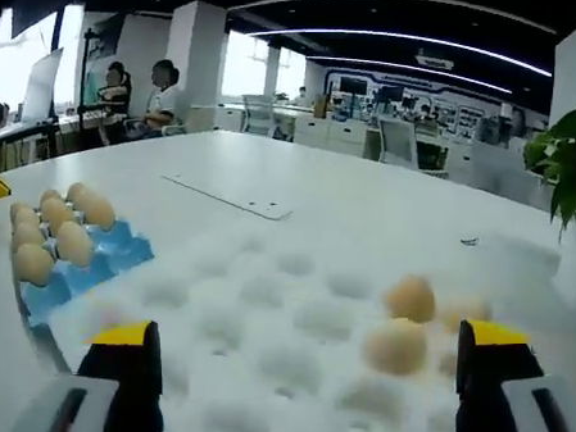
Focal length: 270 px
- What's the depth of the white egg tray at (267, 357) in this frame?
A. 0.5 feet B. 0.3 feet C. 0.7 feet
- A. 0.5 feet
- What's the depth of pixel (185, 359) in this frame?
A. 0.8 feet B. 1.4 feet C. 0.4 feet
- C. 0.4 feet
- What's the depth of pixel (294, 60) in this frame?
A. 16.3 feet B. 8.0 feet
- A. 16.3 feet
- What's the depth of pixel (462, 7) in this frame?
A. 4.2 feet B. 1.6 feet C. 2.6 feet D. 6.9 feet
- D. 6.9 feet
